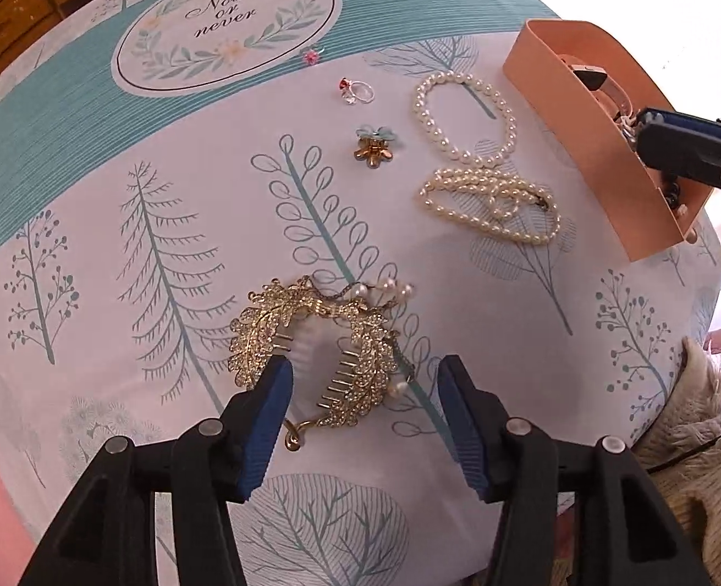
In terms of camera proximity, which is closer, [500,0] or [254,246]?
[254,246]

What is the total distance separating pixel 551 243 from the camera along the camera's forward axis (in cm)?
17.0

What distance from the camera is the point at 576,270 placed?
0.169 m

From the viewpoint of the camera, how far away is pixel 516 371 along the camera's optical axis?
0.510 ft

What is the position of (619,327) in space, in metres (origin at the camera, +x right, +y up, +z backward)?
(0.161, -0.025, -0.165)

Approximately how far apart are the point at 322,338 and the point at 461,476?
98 millimetres

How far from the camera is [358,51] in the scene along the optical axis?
0.610 ft

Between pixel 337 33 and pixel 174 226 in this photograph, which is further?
pixel 337 33

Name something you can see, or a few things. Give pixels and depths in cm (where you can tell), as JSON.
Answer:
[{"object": "gold leaf hair comb", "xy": [372, 370], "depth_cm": 15.0}, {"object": "pearl strand", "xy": [491, 205]}]

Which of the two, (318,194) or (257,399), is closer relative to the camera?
(257,399)

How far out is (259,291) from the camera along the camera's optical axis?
0.153 metres

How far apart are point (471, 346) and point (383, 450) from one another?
6.4 centimetres

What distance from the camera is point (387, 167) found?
0.170m

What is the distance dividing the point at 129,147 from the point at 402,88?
178 mm

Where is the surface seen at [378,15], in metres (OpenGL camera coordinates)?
(0.013, 0.214, -0.197)

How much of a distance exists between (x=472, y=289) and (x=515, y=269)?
0.029 metres

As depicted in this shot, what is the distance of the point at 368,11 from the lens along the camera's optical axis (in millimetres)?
197

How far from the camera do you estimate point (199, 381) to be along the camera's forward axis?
143 mm
